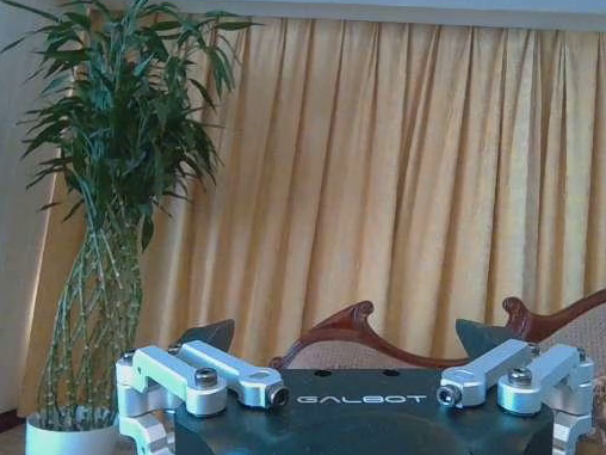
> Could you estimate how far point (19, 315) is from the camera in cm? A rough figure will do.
255 cm.
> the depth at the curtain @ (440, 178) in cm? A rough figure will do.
236 cm.
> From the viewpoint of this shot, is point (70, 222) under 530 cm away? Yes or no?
Yes.
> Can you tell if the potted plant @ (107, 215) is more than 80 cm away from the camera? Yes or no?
Yes.
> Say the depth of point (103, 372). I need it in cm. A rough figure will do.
190 cm.
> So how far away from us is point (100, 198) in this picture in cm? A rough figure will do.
185 cm.
